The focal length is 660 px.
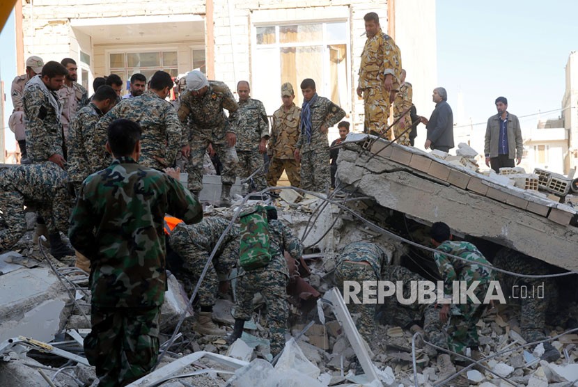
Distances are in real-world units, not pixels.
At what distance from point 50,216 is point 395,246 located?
4066 millimetres

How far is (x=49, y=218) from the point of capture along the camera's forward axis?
23.9 feet

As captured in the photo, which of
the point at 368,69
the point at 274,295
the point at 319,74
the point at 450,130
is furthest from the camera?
the point at 319,74

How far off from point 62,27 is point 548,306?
1277 centimetres

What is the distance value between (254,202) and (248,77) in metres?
7.04

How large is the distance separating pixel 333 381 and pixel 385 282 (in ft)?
5.12

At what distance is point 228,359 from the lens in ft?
16.0

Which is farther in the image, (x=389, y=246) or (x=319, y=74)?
(x=319, y=74)

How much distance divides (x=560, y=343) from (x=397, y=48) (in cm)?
431

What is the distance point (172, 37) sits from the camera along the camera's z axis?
17219 mm

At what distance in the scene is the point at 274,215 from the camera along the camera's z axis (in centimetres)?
664

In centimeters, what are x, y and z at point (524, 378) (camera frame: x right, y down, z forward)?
(242, 190, 674)

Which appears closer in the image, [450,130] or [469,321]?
[469,321]

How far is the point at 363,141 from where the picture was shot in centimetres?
777

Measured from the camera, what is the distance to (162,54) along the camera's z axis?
58.1 feet

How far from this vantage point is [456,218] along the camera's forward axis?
24.9ft

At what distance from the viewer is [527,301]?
7633 millimetres

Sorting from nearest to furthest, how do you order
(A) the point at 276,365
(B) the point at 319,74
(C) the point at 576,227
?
(A) the point at 276,365 → (C) the point at 576,227 → (B) the point at 319,74

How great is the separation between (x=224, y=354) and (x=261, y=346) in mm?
511

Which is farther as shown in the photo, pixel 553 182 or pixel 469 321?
pixel 553 182

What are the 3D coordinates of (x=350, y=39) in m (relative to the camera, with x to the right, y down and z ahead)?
(1.40, -3.52, 14.98)

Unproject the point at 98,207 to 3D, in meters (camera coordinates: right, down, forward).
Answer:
(-1.14, 0.09, 3.92)

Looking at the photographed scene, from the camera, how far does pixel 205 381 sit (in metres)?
4.79
